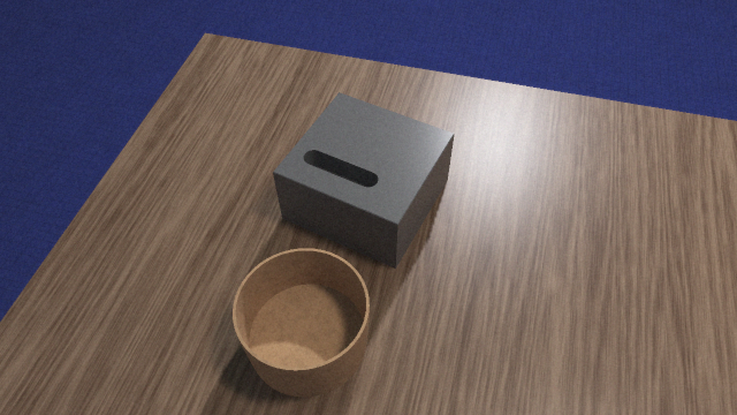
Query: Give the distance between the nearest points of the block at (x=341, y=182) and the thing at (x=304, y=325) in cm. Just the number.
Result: 3.2
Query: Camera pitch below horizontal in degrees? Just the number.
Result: 52
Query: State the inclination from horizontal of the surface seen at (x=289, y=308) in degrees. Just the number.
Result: 0
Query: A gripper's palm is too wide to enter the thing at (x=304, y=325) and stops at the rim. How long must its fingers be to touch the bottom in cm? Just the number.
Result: 3.6
